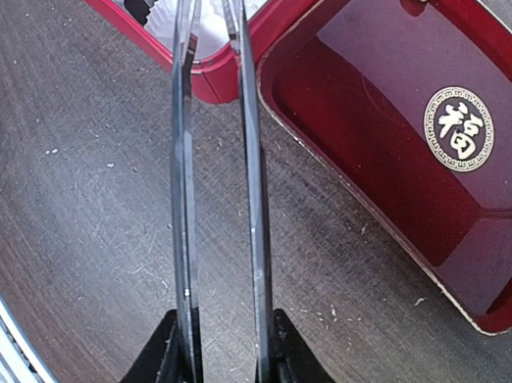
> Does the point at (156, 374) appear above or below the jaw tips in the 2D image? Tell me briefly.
The point at (156, 374) appears below the jaw tips in the 2D image.
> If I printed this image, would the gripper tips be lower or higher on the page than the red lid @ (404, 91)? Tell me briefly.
In the image, the gripper tips appear lower than the red lid @ (404, 91).
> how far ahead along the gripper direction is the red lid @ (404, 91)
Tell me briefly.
0.123 m or so.
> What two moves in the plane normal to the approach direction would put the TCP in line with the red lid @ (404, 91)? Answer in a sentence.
Adjust 0.114 m right and 0.043 m up.
